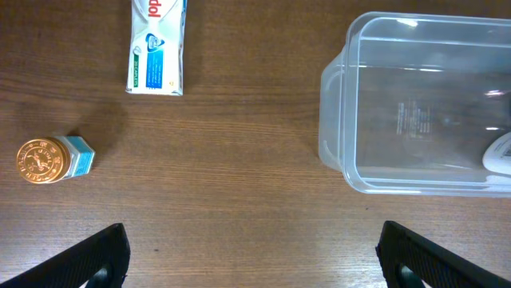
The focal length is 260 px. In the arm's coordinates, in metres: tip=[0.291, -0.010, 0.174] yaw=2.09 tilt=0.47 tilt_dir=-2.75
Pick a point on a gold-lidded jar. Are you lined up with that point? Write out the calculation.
Gold-lidded jar: pixel (43, 158)
Spot straight below the gripper: (244, 177)
Gap right in the image ~ -0.169 m
Gap up in the image ~ 0.022 m
Image right, in the arm's axes = (cos(yaw), sin(yaw)) = (cos(2.09), sin(2.09)) = (-0.496, 0.868)
Image up, in the arm's axes = (-sin(yaw), cos(yaw)) = (-0.868, -0.496)
Move = gap right * image right + gap up * image up = -0.169 * (-0.496, 0.868) + 0.022 * (-0.868, -0.496) = (0.065, -0.158) m
New position = tip + move = (0.291, -0.010) + (0.065, -0.158) = (0.356, -0.168) m
Distance to move = sqrt(0.065**2 + (-0.158)**2) = 0.171 m
Lined up (within 0.02 m)? 0.171 >= 0.02, so no
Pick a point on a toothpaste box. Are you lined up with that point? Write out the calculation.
Toothpaste box: pixel (155, 70)
Spot straight below the gripper: (244, 177)
Gap right in the image ~ -0.085 m
Gap up in the image ~ 0.103 m
Image right, in the arm's axes = (cos(yaw), sin(yaw)) = (cos(2.09), sin(2.09)) = (-0.496, 0.868)
Image up, in the arm's axes = (-sin(yaw), cos(yaw)) = (-0.868, -0.496)
Move = gap right * image right + gap up * image up = -0.085 * (-0.496, 0.868) + 0.103 * (-0.868, -0.496) = (-0.047, -0.125) m
New position = tip + move = (0.291, -0.010) + (-0.047, -0.125) = (0.244, -0.135) m
Distance to move = sqrt((-0.047)**2 + (-0.125)**2) = 0.134 m
Lined up (within 0.02 m)? 0.134 >= 0.02, so no
